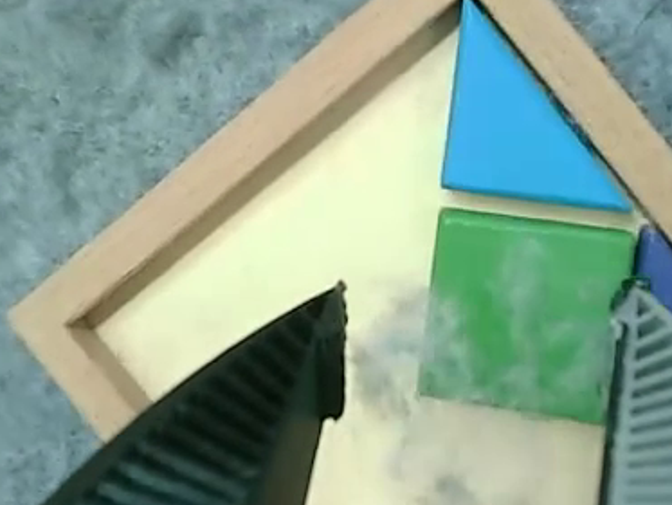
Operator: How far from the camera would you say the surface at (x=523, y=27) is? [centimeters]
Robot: approximately 13.5 centimeters
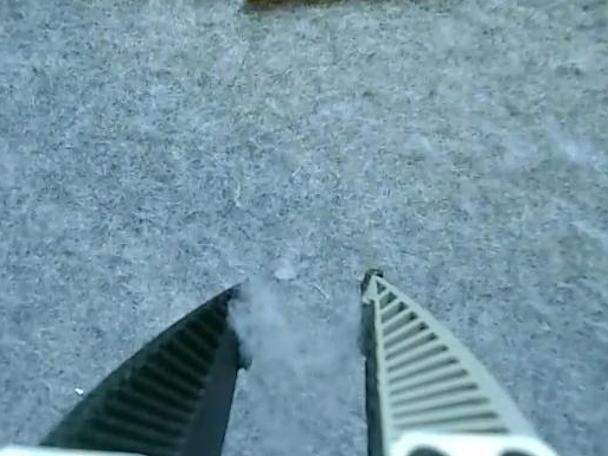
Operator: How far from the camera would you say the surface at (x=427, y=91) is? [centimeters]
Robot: approximately 16.9 centimeters
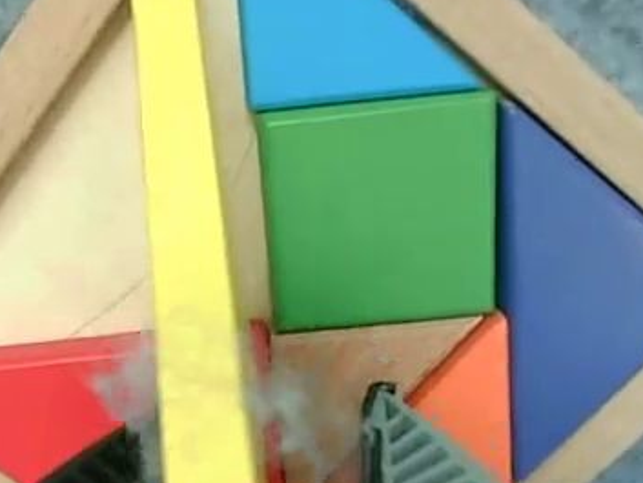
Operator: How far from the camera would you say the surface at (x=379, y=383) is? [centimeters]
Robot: approximately 12.6 centimeters
